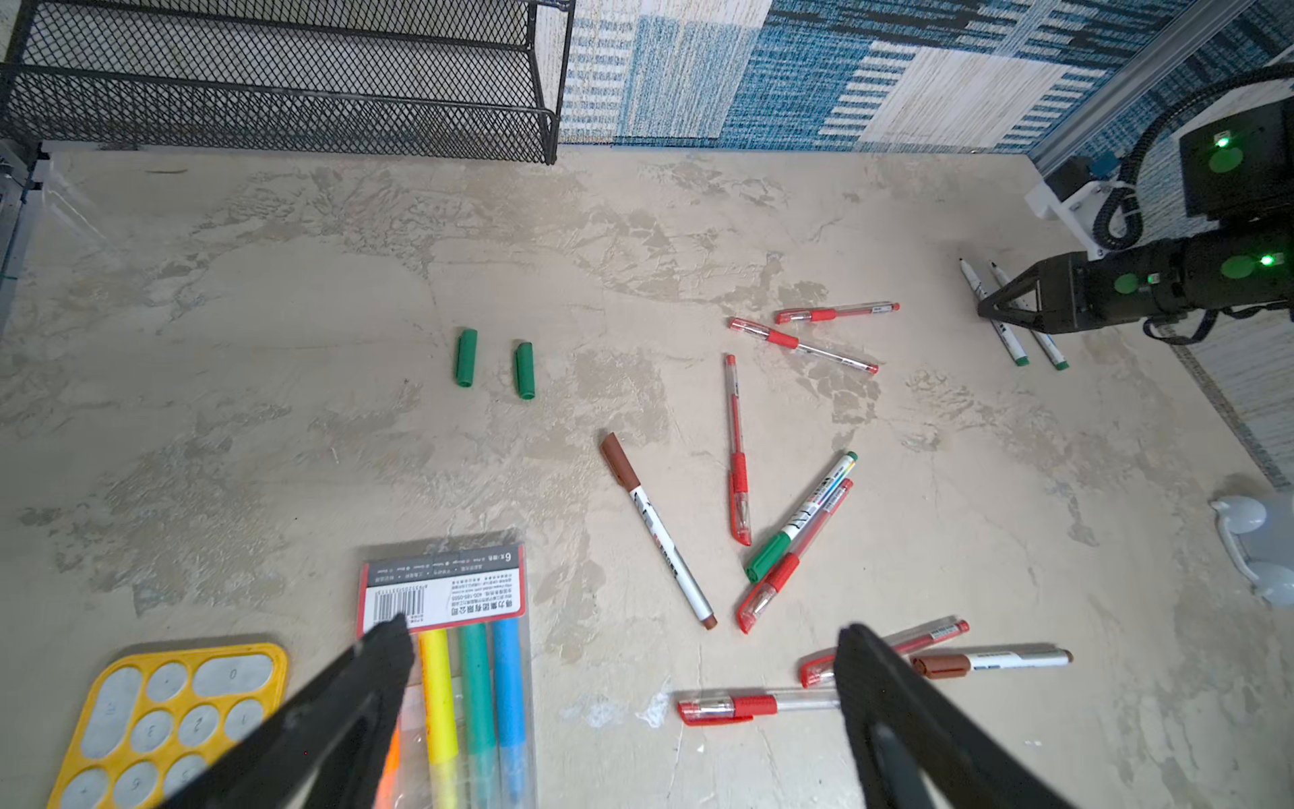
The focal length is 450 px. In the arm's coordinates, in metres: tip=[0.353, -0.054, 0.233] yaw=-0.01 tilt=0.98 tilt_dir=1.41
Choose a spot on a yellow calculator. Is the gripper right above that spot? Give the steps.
Yellow calculator: at (172, 706)
Spot straight below the gripper: (552, 651)
Error right in the image ≈ -0.187 m
Error up in the image ≈ -0.022 m
Image right, in the arm's axes = (cos(yaw), sin(yaw)) = (cos(-0.01), sin(-0.01)) = (1.000, -0.010)
Image up, in the arm's axes = (-sin(yaw), cos(yaw)) = (0.010, 1.000)
Move = error right · image right + error up · image up = -0.187 · (1.000, -0.010) + (-0.022) · (0.010, 1.000) = (-0.187, -0.020) m
Goal = tip + move = (0.353, -0.054) + (-0.187, -0.020) = (0.166, -0.074) m
Distance to move = √((-0.187)² + (-0.020)²) = 0.188 m
Lined up (within 0.02 m)? 0.188 ≥ 0.02, so no
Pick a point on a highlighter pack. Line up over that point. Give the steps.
Highlighter pack: at (460, 762)
Spot straight below the gripper: (552, 651)
Error right in the image ≈ -0.045 m
Error up in the image ≈ -0.048 m
Image right, in the arm's axes = (cos(yaw), sin(yaw)) = (cos(-0.01), sin(-0.01)) = (1.000, -0.010)
Image up, in the arm's axes = (-sin(yaw), cos(yaw)) = (0.010, 1.000)
Move = error right · image right + error up · image up = -0.045 · (1.000, -0.010) + (-0.048) · (0.010, 1.000) = (-0.045, -0.048) m
Goal = tip + move = (0.353, -0.054) + (-0.045, -0.048) = (0.308, -0.102) m
Distance to move = √((-0.045)² + (-0.048)²) = 0.066 m
Lined up before the move (within 0.02 m)? 0.066 ≥ 0.02, so no
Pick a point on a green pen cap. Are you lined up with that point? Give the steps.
Green pen cap: at (523, 363)
Spot straight below the gripper: (552, 651)
Error right in the image ≈ -0.035 m
Error up in the image ≈ 0.183 m
Image right, in the arm's axes = (cos(yaw), sin(yaw)) = (cos(-0.01), sin(-0.01)) = (1.000, -0.010)
Image up, in the arm's axes = (-sin(yaw), cos(yaw)) = (0.010, 1.000)
Move = error right · image right + error up · image up = -0.035 · (1.000, -0.010) + 0.183 · (0.010, 1.000) = (-0.033, 0.183) m
Goal = tip + move = (0.353, -0.054) + (-0.033, 0.183) = (0.320, 0.129) m
Distance to move = √((-0.033)² + 0.183²) = 0.186 m
Lined up (within 0.02 m)? 0.186 ≥ 0.02, so no
